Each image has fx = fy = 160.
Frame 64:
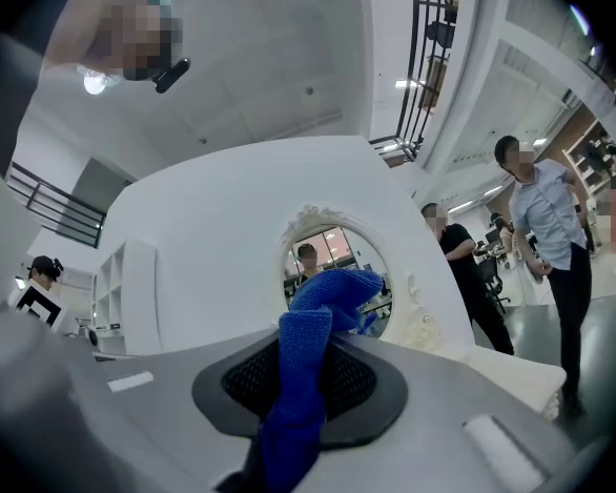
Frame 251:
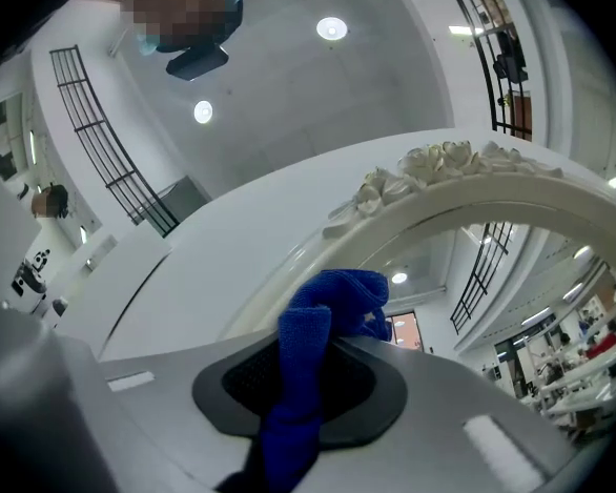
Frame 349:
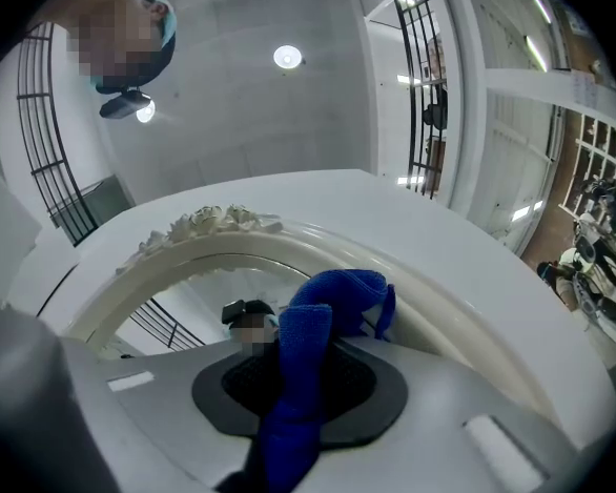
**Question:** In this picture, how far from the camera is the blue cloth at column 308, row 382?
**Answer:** 7.6 cm.

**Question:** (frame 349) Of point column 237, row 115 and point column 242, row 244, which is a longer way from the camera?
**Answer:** Point column 237, row 115.

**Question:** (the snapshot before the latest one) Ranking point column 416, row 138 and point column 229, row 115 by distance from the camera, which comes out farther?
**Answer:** Point column 229, row 115.

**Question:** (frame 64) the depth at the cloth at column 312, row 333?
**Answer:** 7.9 cm.

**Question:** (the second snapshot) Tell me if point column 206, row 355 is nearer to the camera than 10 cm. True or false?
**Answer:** True.

